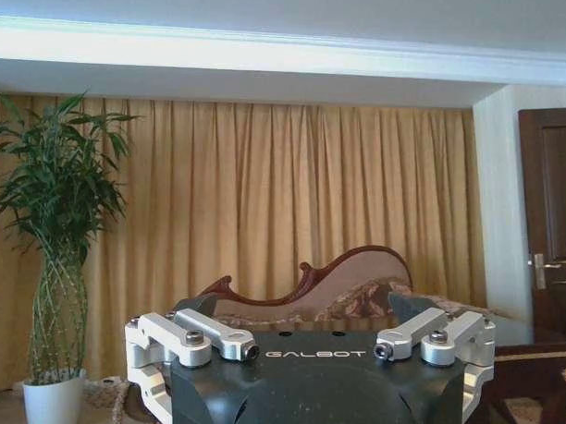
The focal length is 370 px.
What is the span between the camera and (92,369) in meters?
2.83

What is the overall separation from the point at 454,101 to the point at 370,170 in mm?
903

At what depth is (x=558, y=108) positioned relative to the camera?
8.313ft

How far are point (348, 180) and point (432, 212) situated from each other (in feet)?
2.79

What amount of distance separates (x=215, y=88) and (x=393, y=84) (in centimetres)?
133.9

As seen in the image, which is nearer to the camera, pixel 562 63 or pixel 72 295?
pixel 72 295

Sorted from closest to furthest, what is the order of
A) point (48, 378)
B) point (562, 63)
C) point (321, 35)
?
point (48, 378)
point (321, 35)
point (562, 63)

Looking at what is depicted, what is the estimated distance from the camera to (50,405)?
2.08 meters

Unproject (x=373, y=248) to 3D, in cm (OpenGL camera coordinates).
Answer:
(65.3, -26.8, -262.8)

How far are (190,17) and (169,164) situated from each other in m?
1.23

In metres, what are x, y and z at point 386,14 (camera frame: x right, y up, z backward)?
(0.635, 1.220, -2.235)

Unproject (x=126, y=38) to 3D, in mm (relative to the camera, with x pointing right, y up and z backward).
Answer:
(-1001, 1111, -2325)

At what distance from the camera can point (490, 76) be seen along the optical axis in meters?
2.68

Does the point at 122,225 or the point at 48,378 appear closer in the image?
the point at 48,378

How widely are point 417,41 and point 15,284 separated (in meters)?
3.53

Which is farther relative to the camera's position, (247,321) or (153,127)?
(153,127)

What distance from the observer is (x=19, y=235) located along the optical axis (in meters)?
2.75

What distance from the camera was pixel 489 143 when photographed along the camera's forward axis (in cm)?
291.5

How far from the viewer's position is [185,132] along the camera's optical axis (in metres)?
3.13

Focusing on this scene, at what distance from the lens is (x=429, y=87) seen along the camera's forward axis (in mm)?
2765

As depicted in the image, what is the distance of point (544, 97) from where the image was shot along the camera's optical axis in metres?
2.74

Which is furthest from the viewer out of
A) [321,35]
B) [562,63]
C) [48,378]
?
[562,63]

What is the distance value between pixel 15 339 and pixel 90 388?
2.285ft
